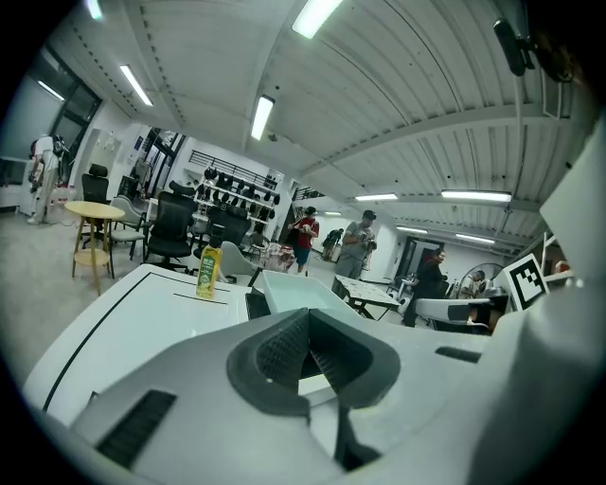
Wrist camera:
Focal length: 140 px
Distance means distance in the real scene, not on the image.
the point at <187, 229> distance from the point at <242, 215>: 79.0 centimeters
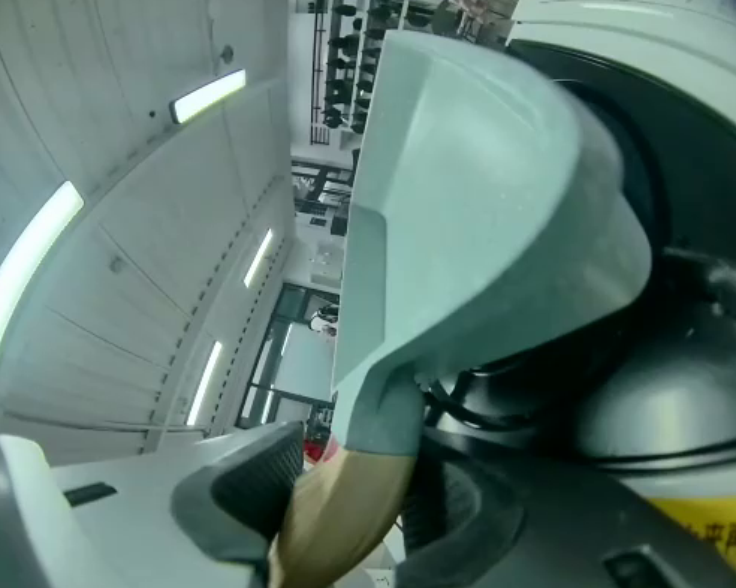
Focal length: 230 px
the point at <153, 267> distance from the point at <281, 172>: 317.5 centimeters
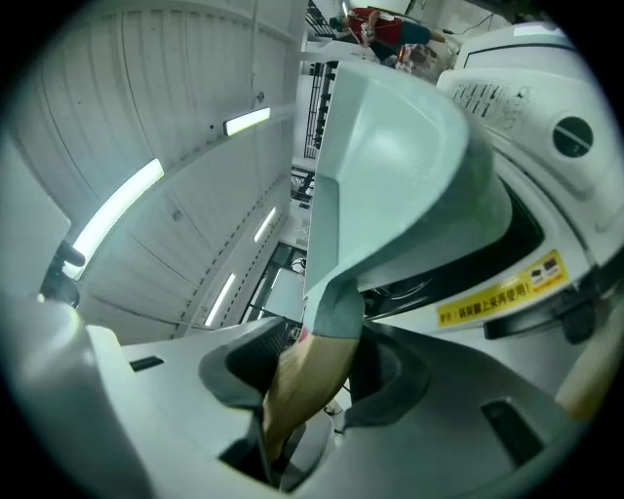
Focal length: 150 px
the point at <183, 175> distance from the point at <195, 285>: 198.2 centimeters
